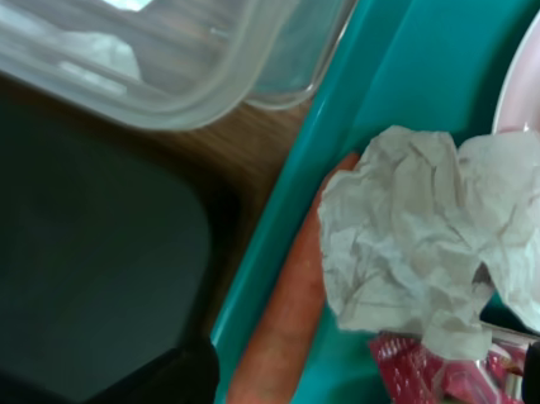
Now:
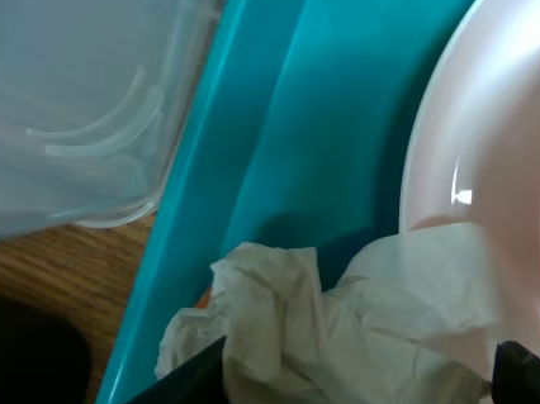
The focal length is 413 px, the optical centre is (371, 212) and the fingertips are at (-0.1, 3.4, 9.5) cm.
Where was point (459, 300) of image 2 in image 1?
[529, 182]
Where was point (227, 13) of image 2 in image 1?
out of view
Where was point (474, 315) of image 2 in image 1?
[538, 193]
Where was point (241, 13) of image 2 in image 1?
out of view
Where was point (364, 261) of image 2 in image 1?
[468, 149]
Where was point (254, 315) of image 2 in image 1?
[410, 176]
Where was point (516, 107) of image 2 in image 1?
out of view
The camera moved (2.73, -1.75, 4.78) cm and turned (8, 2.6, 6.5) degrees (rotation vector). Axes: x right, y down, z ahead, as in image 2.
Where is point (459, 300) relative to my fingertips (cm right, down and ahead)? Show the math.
Match in image 1: (529, 182)
Lens distortion: small
Corrected for the turn = (529, 182) rotated by (-8, -2.6, -6.5) degrees = (506, 223)
Parallax in y = 223 - 300 = -77 px
Pixels from centre = 223 - 212 = 11 px
Depth = (focal length * move down - pixels from centre * move ahead) / parallax = (413 * (-1.75) - 11 * 4.78) / (-77) = (-722.75 - 52.58) / (-77) = -775.33 / (-77) = 10.1 cm
Right of the camera = (x - centre x) * depth / focal length = (459 - 371) * 10.1 / 413 = 2.2 cm
Down from the camera = (y - centre y) * depth / focal length = (300 - 212) * 10.1 / 413 = 2.2 cm
From the fingertips = (right, down, depth) - fingertips = (2.2, 2.2, 10.1) - (-0.1, 3.4, 9.5) = (2.3, -1.2, 0.6) cm
Is that point where the fingertips would close? maybe
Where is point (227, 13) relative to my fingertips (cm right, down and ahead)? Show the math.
Match in image 1: out of view, so can't triangulate
Depth ~ 11.4 cm
Right of the camera = (x - centre x) * depth / focal length = (227 - 371) * 11.4 / 413 = -4.0 cm
Down from the camera = (y - centre y) * depth / focal length = (13 - 212) * 11.4 / 413 = -5.5 cm
From the fingertips = (right, down, depth) - fingertips = (-4.0, -5.5, 11.4) - (-0.1, 3.4, 9.5) = (-3.9, -8.9, 1.9) cm
Is that point where the fingertips would close? no
